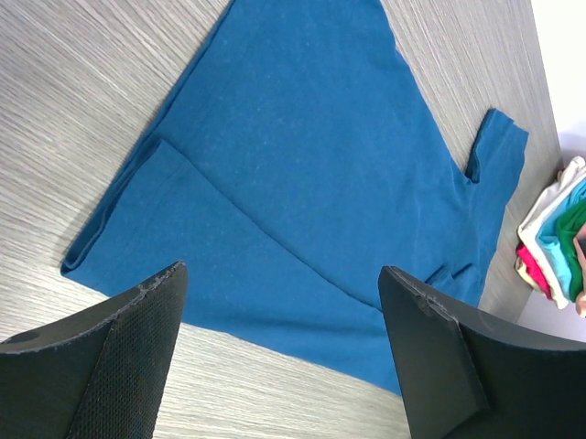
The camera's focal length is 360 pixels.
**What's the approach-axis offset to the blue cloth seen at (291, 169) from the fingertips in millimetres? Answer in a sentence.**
The blue cloth seen at (291, 169) lies ahead of the gripper tips, along the gripper axis, by 159 mm.

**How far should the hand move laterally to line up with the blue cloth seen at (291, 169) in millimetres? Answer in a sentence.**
For the fingers to line up with the blue cloth seen at (291, 169), the hand should shift 3 mm right.

